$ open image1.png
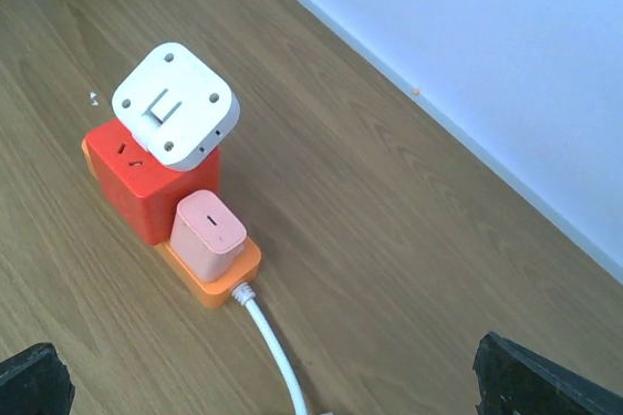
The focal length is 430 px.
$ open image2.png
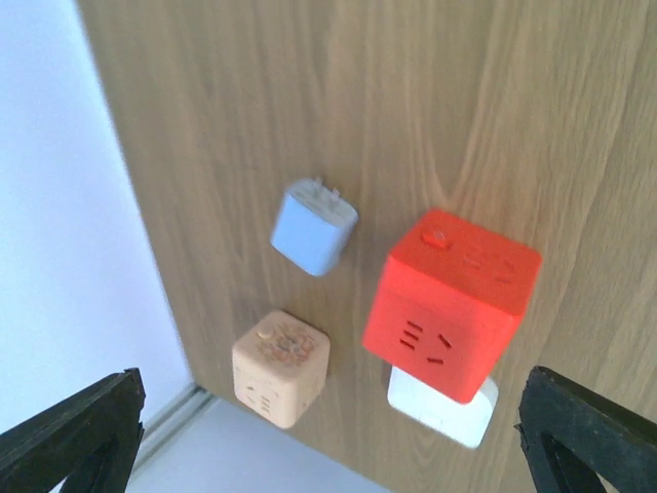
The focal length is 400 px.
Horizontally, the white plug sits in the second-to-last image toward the left.
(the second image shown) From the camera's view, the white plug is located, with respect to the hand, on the right.
